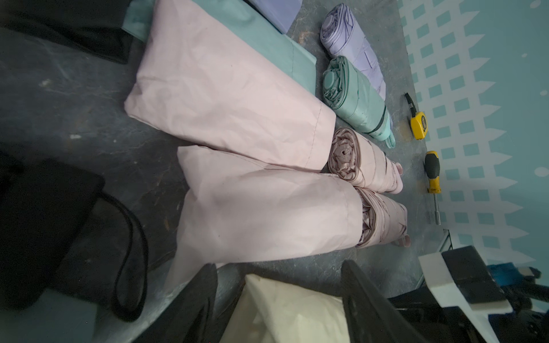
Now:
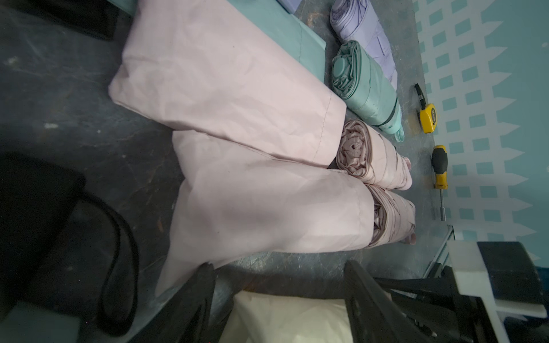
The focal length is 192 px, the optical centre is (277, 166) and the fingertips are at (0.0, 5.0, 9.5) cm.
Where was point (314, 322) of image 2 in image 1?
[314, 306]
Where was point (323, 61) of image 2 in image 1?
[314, 75]
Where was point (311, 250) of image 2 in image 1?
[304, 250]
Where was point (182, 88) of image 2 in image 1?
[187, 103]
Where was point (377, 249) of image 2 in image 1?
[371, 251]
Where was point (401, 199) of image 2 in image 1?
[391, 201]
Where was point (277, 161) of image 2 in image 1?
[270, 170]
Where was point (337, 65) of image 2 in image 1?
[328, 78]
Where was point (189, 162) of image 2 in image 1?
[193, 174]
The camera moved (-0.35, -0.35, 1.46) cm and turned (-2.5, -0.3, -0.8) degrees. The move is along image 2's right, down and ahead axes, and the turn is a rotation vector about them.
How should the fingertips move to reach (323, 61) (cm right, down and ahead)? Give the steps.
Same point in image 1: (314, 75)
Lens distortion: small
With the camera's turn undone = (314, 75) rotated by (2.5, 0.3, 0.8) degrees = (317, 65)
Disparity in x = 317 − 323 = -6 px, too small to triangulate
Depth ≈ 21.2 cm
Right of the camera ≈ 5.1 cm
Down from the camera ≈ -10.9 cm
From the fingertips = (right, down, depth) − fingertips = (5.1, -10.9, 21.2) − (0.0, 5.0, 9.5) = (5.1, -15.9, 11.7) cm
Between the fingers? no
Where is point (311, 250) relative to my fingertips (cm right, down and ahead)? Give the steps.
Same point in image 1: (304, 250)
Lens distortion: small
With the camera's turn undone = (304, 250) rotated by (2.5, 0.3, 0.8) degrees = (303, 241)
Disparity in y = 241 − 250 = -9 px, too small to triangulate
Depth ≈ 13.4 cm
Right of the camera ≈ 2.4 cm
Down from the camera ≈ 5.5 cm
From the fingertips = (right, down, depth) − fingertips = (2.4, 5.5, 13.4) − (0.0, 5.0, 9.5) = (2.4, 0.5, 3.9) cm
Between the fingers? no
